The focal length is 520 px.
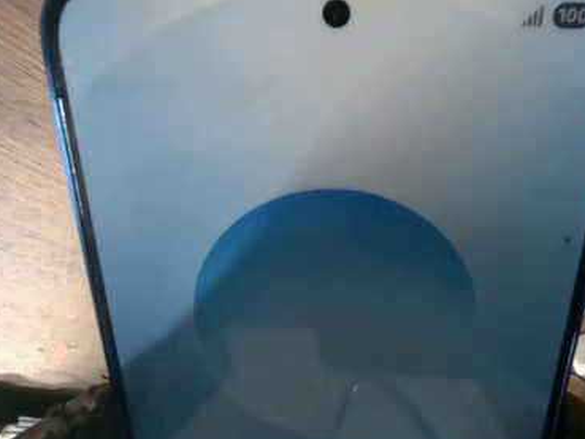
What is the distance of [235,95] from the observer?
7.0 centimetres

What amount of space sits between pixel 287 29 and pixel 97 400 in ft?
0.231

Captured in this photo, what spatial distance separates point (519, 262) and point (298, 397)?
0.138 feet

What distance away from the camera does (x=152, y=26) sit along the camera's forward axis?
6.8cm

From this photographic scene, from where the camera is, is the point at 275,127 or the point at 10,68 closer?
the point at 275,127

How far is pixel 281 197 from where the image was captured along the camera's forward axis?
0.074 m

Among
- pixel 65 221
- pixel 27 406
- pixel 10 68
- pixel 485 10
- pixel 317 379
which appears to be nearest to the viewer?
pixel 485 10

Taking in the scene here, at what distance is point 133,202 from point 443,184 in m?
0.044

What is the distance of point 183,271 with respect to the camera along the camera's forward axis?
81 millimetres

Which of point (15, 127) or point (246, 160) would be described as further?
point (15, 127)

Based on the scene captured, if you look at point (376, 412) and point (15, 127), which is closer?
point (376, 412)

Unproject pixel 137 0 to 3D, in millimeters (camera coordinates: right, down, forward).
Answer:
(-19, -27, 68)

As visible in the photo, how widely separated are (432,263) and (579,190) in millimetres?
23

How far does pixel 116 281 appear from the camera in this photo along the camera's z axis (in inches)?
3.25

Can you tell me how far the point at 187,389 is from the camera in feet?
0.289

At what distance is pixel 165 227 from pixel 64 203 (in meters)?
0.147

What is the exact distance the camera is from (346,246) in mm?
75

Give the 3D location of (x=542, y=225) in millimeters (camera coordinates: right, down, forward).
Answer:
(36, 1, 70)

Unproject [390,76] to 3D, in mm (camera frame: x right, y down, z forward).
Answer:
(13, -18, 66)

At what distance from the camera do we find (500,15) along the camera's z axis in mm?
61

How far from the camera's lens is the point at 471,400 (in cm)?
8.2

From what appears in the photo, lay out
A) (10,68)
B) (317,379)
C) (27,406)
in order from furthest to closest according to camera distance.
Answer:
(27,406)
(10,68)
(317,379)

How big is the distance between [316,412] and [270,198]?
39mm
